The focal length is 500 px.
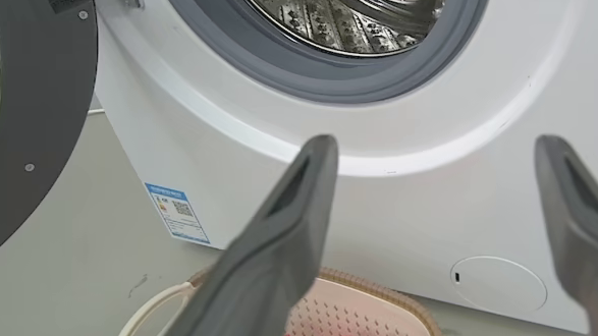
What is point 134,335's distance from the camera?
583 mm

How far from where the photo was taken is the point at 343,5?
2.566 ft

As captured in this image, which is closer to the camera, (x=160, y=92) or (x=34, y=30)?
(x=34, y=30)

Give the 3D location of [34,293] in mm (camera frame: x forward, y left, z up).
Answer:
(867, 381, -182)

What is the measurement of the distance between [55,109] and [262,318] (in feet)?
1.696

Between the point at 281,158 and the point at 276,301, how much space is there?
1.646 feet

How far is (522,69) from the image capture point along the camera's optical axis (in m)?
0.388

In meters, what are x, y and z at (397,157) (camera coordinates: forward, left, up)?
(0.518, -0.100, 0.011)

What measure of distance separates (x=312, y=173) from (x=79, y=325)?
78.5 cm

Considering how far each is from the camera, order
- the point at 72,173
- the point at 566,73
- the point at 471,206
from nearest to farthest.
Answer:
the point at 566,73, the point at 471,206, the point at 72,173

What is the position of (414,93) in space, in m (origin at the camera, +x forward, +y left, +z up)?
(0.464, -0.106, 0.071)

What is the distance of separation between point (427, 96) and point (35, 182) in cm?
38.7

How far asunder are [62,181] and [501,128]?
0.895m

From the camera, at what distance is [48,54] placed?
51.8cm

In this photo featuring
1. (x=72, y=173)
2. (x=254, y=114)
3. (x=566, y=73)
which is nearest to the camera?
(x=566, y=73)

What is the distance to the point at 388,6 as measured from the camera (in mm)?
805

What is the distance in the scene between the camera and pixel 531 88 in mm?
387

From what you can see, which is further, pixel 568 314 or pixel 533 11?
pixel 568 314

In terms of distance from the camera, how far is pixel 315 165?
10.1cm

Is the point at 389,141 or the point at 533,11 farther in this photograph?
the point at 389,141

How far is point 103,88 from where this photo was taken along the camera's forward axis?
25.82 inches

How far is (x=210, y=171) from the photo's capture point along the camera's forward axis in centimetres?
66.7

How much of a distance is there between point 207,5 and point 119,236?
50.7cm
